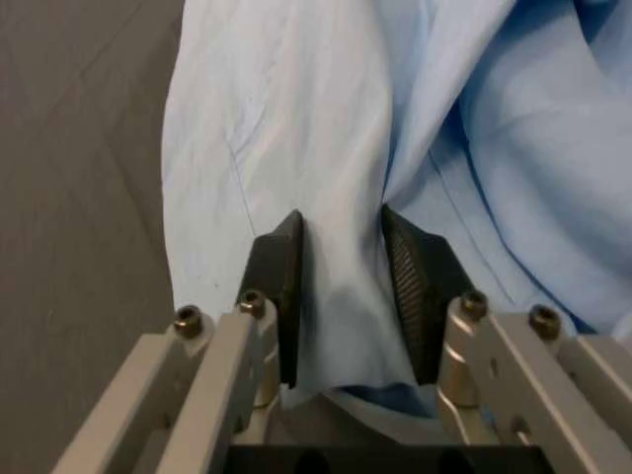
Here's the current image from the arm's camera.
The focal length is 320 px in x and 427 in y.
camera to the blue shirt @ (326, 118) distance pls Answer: About 6.0 in
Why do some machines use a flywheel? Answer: A flywheel stores rotational energy and helps keep the machine's speed steady.
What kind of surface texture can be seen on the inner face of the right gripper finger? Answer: It has a fine, mesh-like textured pattern.
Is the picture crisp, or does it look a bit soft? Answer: A bit soft
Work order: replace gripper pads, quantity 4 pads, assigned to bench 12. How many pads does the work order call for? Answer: The work order calls for 4 pads.
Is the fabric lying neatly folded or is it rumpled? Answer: Rumpled and bunched up
